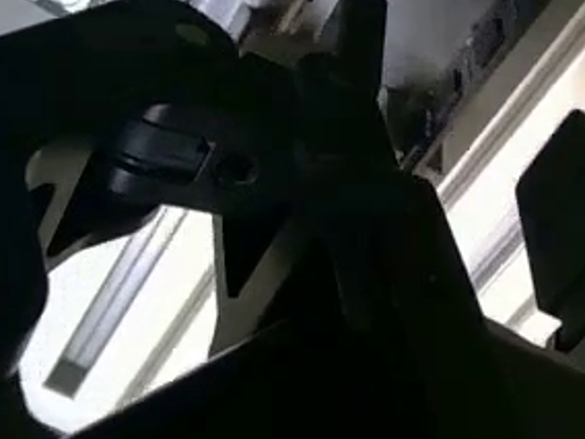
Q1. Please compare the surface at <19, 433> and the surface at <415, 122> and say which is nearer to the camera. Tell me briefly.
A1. That would be the surface at <19, 433>.

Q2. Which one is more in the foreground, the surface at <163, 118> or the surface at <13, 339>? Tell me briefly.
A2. It looks like the surface at <13, 339> is nearer.

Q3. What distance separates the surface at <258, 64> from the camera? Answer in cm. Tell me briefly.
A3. Depth: 11.0 centimetres.

